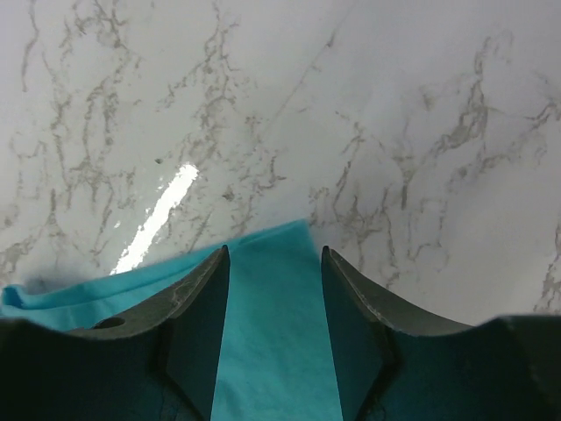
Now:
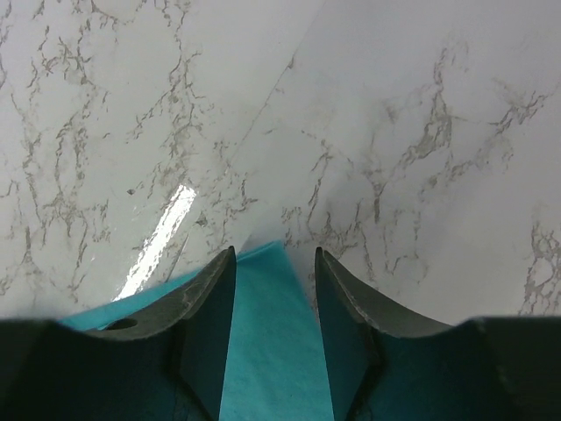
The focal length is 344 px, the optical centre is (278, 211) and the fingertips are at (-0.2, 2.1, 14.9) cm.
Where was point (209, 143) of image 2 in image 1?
[240, 117]
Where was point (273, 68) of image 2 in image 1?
[311, 45]
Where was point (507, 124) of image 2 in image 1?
[544, 119]
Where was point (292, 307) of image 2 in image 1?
[311, 286]
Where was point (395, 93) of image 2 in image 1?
[433, 79]
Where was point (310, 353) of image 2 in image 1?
[326, 332]
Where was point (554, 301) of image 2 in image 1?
out of view
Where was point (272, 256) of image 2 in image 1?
[296, 234]
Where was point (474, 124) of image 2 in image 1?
[510, 117]
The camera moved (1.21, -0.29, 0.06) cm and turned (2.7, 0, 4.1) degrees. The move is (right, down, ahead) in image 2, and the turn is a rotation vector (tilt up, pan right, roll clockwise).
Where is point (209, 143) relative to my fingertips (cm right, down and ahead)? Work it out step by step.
Match in image 1: (240, 117)
Lens distortion: small
Corrected for the turn = (240, 117) rotated by (-2.7, 0, -4.1) degrees = (234, 137)
Disparity in x = 234 - 209 = 25 px
Pixels from centre = 234 - 278 = -44 px
Depth = (focal length * move right - pixels from centre * move ahead) / disparity = (344 * 1.21 - (-44) * 0.06) / 25 = (416.24 - (-2.64)) / 25 = 418.88 / 25 = 16.8 cm
Right of the camera = (x - centre x) * depth / focal length = (209 - 278) * 16.8 / 344 = -3.4 cm
Down from the camera = (y - centre y) * depth / focal length = (143 - 211) * 16.8 / 344 = -3.3 cm
Offset = (right, down, depth) - fingertips = (-3.4, -3.3, 16.8) - (-0.2, 2.1, 14.9) = (-3.2, -5.4, 1.9) cm
Between the fingers? no
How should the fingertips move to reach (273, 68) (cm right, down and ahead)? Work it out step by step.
Match in image 1: (311, 45)
Lens distortion: small
Corrected for the turn = (311, 45) rotated by (-2.7, 0, -4.1) degrees = (299, 63)
Disparity in x = 299 - 273 = 26 px
Pixels from centre = 299 - 278 = 21 px
Depth = (focal length * move right - pixels from centre * move ahead) / disparity = (344 * 1.21 - 21 * 0.06) / 26 = (416.24 - 1.26) / 26 = 414.98 / 26 = 16.0 cm
Right of the camera = (x - centre x) * depth / focal length = (273 - 278) * 16.0 / 344 = -0.2 cm
Down from the camera = (y - centre y) * depth / focal length = (68 - 211) * 16.0 / 344 = -6.7 cm
Offset = (right, down, depth) - fingertips = (-0.2, -6.7, 16.0) - (-0.2, 2.1, 14.9) = (0.0, -8.8, 1.1) cm
Between the fingers? no
